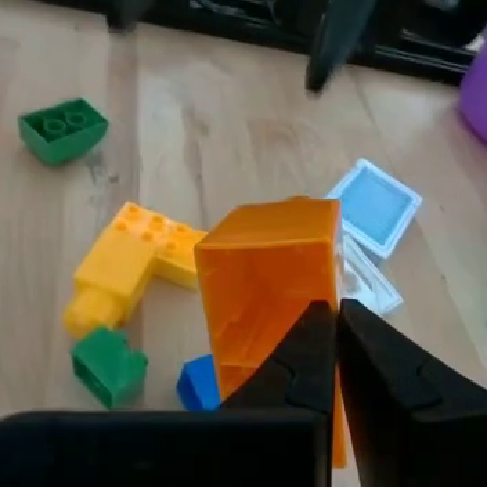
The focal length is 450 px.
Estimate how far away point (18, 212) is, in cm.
27.4
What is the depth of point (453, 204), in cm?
43.0
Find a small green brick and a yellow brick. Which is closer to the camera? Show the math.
Small green brick: at (109, 363), depth: about 20.8 cm
Yellow brick: at (132, 259), depth: about 24.7 cm
Depths: 20.8 < 24.7
Closer to the camera: small green brick
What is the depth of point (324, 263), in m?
0.10
